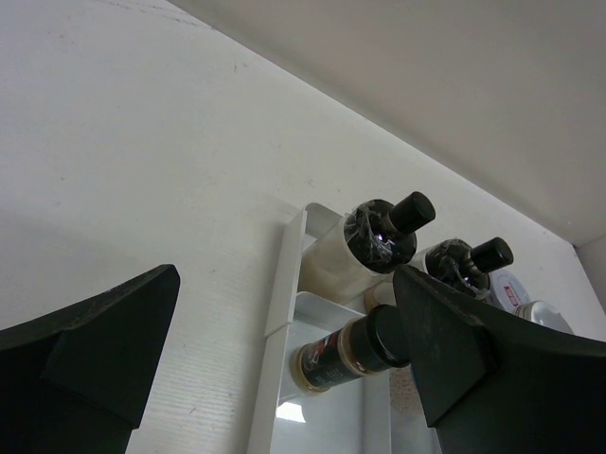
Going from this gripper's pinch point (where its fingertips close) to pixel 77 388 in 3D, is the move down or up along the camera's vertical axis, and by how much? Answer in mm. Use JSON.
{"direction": "down", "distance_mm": 20}

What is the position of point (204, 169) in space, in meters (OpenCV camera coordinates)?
(-0.092, -0.063, 0.373)

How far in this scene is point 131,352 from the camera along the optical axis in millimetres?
111

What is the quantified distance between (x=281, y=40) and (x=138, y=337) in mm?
549

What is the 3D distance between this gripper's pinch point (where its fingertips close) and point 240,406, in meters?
0.17

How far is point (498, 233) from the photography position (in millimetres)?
642

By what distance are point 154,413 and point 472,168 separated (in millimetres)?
676

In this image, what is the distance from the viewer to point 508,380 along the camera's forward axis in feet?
0.22

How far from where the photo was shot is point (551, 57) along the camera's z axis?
20.89 inches

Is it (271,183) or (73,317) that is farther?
(271,183)

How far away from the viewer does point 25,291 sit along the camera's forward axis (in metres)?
0.24

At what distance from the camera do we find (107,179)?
0.31 meters

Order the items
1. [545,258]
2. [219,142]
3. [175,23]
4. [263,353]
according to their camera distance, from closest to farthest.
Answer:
[263,353] < [219,142] < [175,23] < [545,258]

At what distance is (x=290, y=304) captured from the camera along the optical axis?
11.34 inches

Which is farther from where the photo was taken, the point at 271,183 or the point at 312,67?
the point at 312,67

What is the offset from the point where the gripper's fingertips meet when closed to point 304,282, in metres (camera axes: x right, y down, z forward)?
(0.012, 0.028, 0.180)

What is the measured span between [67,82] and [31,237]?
17.0 centimetres

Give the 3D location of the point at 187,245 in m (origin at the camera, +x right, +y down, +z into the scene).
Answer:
(-0.094, 0.011, 0.318)

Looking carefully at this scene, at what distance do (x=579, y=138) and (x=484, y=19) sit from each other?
0.959 ft

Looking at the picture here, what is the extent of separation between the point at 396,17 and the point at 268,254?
1.301 feet

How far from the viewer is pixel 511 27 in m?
0.51

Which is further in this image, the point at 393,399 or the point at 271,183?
the point at 271,183

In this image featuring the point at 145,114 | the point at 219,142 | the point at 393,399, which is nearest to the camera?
the point at 393,399

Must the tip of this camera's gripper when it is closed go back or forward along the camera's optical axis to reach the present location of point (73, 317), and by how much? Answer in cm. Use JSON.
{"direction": "back", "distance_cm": 5.7}

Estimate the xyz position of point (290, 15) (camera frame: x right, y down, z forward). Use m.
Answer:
(-0.008, -0.314, 0.530)

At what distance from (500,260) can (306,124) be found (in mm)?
314

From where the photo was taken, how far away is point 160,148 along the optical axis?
0.36 metres
